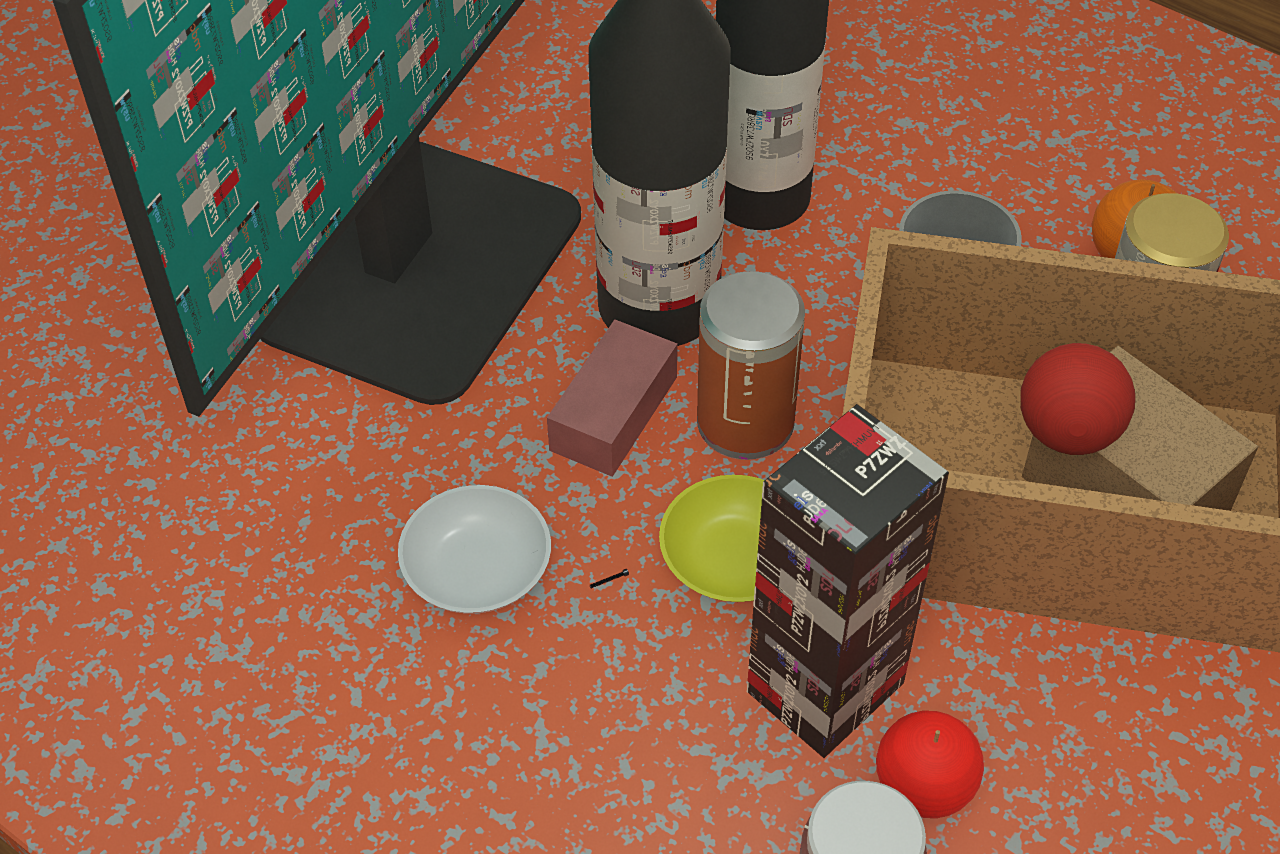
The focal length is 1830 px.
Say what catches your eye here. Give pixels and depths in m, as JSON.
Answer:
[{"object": "can", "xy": [749, 364], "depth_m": 1.143}, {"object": "monitor", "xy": [289, 166], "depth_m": 1.094}]

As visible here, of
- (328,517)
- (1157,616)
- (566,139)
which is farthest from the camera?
(566,139)

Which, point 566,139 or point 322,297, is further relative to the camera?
point 566,139

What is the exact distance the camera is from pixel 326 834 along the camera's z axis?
3.491 feet

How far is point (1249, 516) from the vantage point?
1051 millimetres

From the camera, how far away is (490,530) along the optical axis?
1.188m

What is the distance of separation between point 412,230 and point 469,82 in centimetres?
20.1

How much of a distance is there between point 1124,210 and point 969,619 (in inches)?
13.10

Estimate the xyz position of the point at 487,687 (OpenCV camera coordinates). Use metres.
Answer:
(-0.094, 0.160, 1.123)

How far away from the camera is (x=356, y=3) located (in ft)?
3.615

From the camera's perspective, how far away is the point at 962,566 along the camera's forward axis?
44.28 inches

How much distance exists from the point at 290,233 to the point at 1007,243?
1.593ft

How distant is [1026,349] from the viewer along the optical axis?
1.238 m

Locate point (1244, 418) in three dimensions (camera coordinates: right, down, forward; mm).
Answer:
(410, -6, 1242)

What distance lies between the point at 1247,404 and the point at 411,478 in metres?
0.566

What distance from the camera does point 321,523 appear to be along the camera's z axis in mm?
1198

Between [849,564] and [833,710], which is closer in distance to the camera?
[849,564]

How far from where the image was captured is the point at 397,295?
1.306 meters
